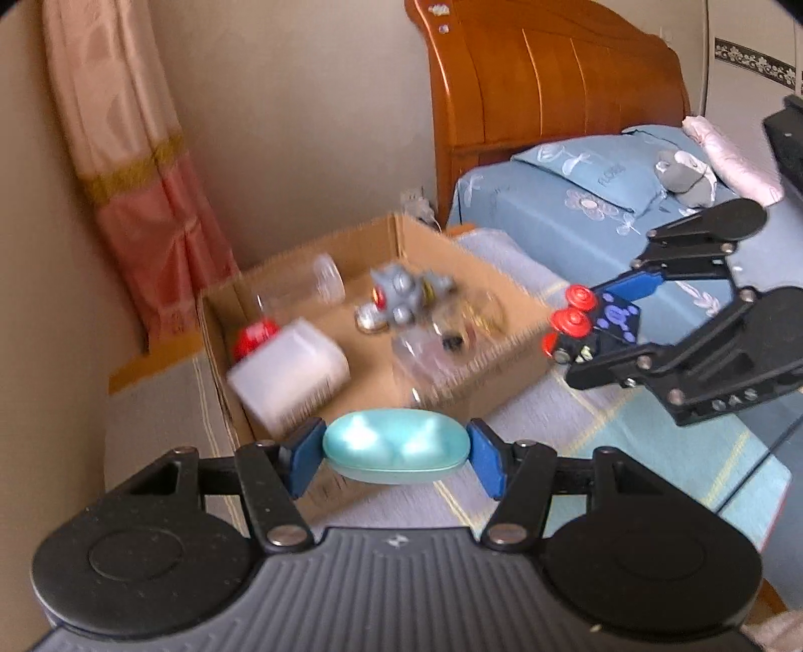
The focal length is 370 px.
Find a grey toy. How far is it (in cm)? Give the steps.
Pixel: (402, 295)
Opposite edges: (369, 301), (453, 280)
Span in the image = √((453 - 369)² + (301 - 280)²) = 87 px
Real span ≈ 7.9 cm
Depth = focal length · real span / span in the image = 370 · 7.9 / 87 = 33.6 cm
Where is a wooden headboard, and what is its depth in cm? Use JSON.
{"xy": [520, 73], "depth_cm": 88.9}
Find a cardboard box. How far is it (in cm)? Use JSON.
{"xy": [514, 363], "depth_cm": 25.9}
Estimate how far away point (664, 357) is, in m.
0.133
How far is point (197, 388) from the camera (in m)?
0.342
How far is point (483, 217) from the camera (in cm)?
95.5
